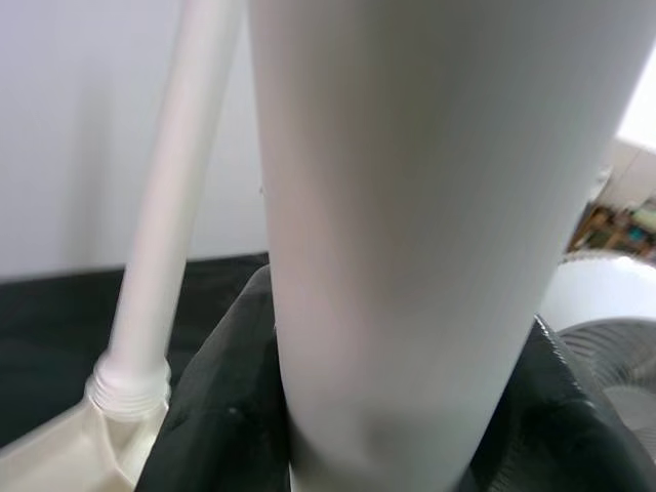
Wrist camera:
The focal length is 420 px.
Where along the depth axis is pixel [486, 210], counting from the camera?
~5.2 cm.
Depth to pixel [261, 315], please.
~6.7 cm.
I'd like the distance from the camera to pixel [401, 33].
~4.3 cm.
